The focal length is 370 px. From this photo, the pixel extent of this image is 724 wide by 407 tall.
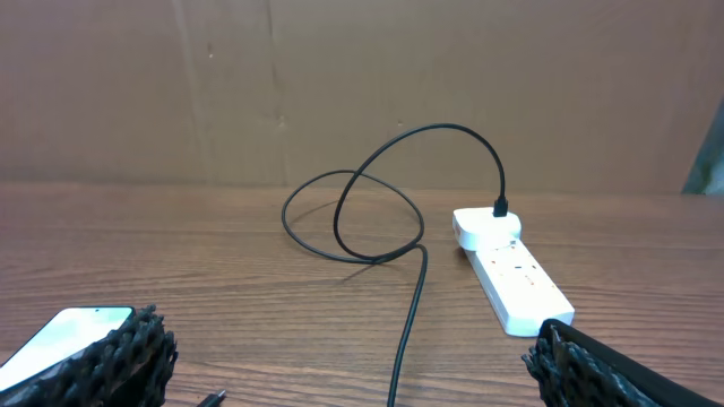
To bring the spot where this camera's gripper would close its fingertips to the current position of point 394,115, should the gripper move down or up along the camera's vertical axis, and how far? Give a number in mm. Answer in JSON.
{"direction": "up", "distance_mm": 172}

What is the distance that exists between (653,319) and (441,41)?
423mm

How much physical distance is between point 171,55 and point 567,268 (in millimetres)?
633

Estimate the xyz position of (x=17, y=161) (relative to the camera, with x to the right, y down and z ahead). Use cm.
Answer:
(-63.7, -7.6, 67.9)

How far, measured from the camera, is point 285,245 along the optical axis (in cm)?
47.2

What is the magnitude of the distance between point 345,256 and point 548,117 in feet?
1.263

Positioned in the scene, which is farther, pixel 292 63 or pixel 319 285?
pixel 292 63

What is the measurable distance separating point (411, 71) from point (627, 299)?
15.68 inches

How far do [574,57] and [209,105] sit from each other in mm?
562

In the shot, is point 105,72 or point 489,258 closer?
point 489,258

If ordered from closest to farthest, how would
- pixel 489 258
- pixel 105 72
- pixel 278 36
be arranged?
pixel 489 258 → pixel 278 36 → pixel 105 72

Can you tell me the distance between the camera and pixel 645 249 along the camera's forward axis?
1.489 ft

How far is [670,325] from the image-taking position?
1.116ft

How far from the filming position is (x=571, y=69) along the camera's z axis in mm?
533

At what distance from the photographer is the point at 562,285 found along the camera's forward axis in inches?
15.45

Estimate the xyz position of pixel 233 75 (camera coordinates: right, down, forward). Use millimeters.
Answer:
(-197, -200, 575)

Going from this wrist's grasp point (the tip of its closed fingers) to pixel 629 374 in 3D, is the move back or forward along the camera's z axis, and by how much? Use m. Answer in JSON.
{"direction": "back", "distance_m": 0.030}

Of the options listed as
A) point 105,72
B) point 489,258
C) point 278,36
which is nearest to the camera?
point 489,258

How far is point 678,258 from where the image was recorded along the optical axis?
17.15 inches

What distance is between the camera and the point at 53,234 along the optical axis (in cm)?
50.4

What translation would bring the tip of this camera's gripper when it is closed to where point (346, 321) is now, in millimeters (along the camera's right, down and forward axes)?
(-11, 79, 255)

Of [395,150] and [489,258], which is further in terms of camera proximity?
[395,150]

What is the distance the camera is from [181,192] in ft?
2.069

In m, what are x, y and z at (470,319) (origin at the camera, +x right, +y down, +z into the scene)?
(0.107, 0.113, 0.351)

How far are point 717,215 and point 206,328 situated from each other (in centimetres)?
70.0

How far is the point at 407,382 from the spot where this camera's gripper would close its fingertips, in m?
0.226

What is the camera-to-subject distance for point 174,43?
22.10 inches
